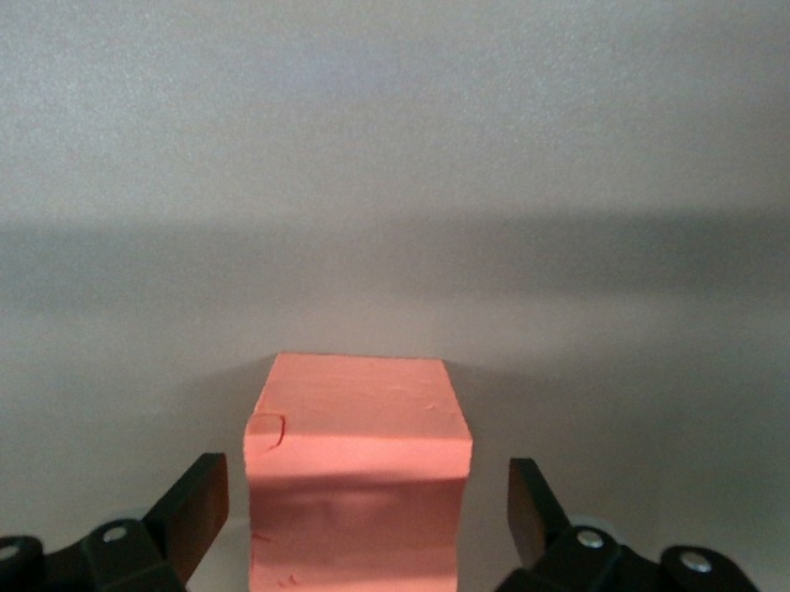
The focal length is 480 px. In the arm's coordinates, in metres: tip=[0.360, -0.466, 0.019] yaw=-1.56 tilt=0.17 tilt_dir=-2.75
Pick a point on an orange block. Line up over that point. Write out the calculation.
Orange block: pixel (358, 463)
Where the gripper would land: (368, 482)
Error right in the image ≈ -0.002 m
Error up in the image ≈ 0.028 m
Image right, in the arm's axes = (cos(yaw), sin(yaw)) = (cos(-1.56), sin(-1.56)) = (0.011, -1.000)
Image up, in the arm's axes = (-sin(yaw), cos(yaw)) = (1.000, 0.011)
Move = error right * image right + error up * image up = -0.002 * (0.011, -1.000) + 0.028 * (1.000, 0.011) = (0.028, 0.002) m
Target = tip + move = (0.360, -0.466) + (0.028, 0.002) = (0.388, -0.464) m
Length of the move = sqrt(0.028^2 + 0.002^2) = 0.028 m
Already lined up (within 0.02 m)? 0.028 >= 0.02, so no
